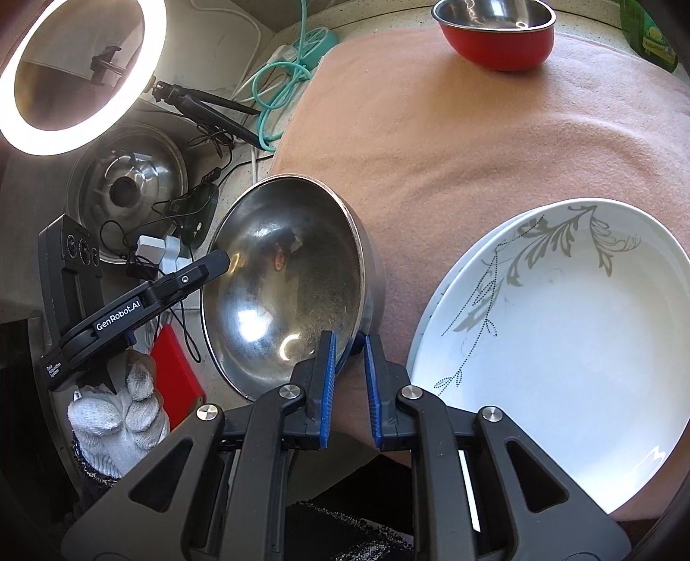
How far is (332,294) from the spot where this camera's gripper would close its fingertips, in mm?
44

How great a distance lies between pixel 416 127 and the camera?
0.631 feet

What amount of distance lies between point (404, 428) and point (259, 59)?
0.628 meters

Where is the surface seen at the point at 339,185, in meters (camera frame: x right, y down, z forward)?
(-0.006, -0.078, 0.230)

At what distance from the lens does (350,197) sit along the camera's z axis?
0.221 metres

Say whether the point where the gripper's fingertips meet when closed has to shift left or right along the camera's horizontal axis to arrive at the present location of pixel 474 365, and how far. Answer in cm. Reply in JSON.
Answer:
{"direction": "right", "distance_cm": 6.5}

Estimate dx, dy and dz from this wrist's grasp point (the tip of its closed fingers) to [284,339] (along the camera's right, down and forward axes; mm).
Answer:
(-45, 11, 53)

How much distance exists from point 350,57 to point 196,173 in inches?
16.68

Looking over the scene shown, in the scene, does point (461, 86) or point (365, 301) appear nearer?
point (365, 301)

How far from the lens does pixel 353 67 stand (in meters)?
0.246

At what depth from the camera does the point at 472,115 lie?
0.165 metres

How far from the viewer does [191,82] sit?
0.329 meters

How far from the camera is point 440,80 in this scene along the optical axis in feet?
0.605

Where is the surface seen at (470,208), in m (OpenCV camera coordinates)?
(0.084, -0.043, 0.163)

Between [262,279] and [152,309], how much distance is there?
0.085 metres

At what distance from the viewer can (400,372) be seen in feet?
0.299

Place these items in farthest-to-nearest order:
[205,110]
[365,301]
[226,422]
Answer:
[205,110] > [365,301] > [226,422]

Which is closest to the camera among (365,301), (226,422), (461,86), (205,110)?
(226,422)

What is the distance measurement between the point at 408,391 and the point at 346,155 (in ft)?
0.697

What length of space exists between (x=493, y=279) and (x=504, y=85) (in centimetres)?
17.4

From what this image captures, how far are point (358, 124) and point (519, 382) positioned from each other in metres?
0.246

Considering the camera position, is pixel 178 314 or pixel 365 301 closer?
pixel 365 301

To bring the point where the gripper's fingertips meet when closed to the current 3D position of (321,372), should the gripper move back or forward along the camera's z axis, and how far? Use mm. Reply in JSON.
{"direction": "back", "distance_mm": 39}

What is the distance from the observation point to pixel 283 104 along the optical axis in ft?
1.174

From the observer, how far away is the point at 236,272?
0.194 m

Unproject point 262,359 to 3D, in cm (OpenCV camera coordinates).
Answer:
(-6.0, 6.2, 17.8)

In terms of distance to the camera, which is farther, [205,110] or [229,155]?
[229,155]
